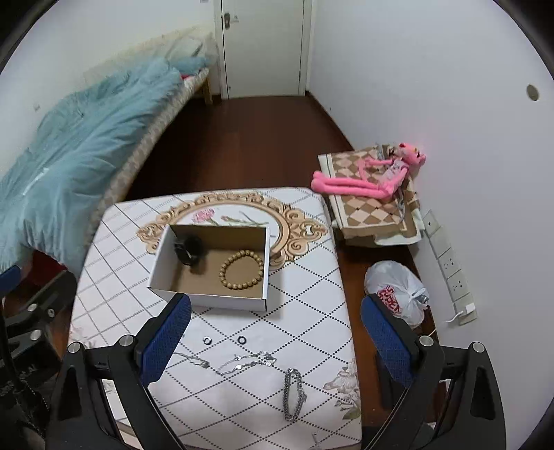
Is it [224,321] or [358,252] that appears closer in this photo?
[224,321]

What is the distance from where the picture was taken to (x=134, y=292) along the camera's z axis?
331mm

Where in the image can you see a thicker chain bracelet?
[292,392]

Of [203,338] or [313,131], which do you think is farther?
[313,131]

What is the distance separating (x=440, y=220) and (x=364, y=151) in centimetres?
49.0

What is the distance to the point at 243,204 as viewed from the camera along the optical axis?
1.497ft

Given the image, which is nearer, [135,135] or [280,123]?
[135,135]

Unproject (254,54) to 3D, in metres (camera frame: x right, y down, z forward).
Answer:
(-0.208, -1.814, 1.561)

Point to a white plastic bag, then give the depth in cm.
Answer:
(394, 292), 60.8 cm

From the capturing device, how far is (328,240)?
15.96 inches

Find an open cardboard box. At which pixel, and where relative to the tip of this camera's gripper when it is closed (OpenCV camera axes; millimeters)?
(208, 300), offset (-98, 58, 159)

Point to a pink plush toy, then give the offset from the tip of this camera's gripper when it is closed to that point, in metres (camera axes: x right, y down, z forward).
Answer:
(364, 180), offset (0.376, -0.271, 0.704)

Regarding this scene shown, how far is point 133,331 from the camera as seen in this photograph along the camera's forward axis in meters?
0.288

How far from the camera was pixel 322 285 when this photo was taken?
1.160 ft

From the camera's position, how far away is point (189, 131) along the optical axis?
60.54 inches

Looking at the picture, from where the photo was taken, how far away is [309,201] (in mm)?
465

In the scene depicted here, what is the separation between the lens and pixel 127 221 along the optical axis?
1.402 feet

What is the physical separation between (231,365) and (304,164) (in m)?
1.192

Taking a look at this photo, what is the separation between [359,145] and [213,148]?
977 millimetres

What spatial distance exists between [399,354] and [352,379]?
0.271 meters

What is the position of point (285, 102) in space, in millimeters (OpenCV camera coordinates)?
(103, -1370, 1892)

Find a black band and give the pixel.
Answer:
(187, 251)

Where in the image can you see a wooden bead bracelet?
(241, 269)
